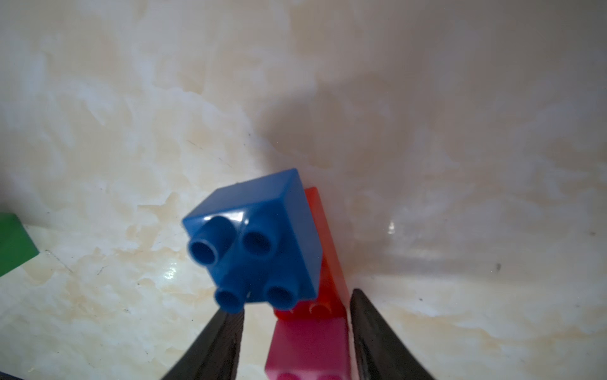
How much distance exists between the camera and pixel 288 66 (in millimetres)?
76

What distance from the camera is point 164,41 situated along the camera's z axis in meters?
0.081

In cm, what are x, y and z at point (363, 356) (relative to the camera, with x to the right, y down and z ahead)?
(2.6, 6.2, 8.2)

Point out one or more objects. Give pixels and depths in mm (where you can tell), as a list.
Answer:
- red brick [330, 263]
- dark blue brick [259, 236]
- pink brick [308, 349]: 87 mm

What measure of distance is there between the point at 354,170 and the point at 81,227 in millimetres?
169

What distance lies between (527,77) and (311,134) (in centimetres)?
6.8

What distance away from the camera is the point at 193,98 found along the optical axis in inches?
3.45

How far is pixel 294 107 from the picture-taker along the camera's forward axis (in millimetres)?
81

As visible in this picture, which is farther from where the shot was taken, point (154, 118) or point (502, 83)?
point (154, 118)

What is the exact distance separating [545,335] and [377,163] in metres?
0.112

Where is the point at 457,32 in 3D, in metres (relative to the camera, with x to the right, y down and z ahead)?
(0.049, -0.042, 0.064)

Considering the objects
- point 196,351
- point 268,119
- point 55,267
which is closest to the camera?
point 196,351

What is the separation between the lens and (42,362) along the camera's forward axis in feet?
0.787

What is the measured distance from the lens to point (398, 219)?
0.297 feet

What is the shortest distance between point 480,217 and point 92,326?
286 mm

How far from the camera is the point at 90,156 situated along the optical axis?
4.34 inches

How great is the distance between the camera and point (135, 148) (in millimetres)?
103

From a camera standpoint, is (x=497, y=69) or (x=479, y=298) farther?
(x=479, y=298)
